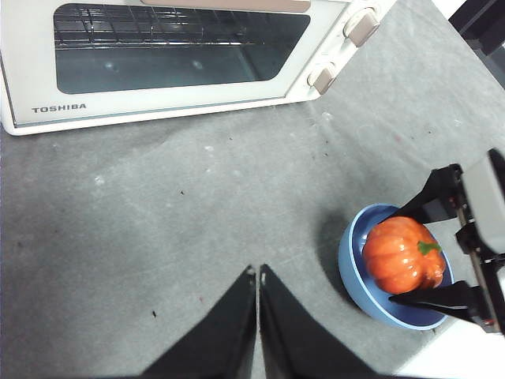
The pumpkin at (402,254) has a width of 7.4 centimeters.
The bowl at (356,275) sits 35.3 centimeters from the camera.
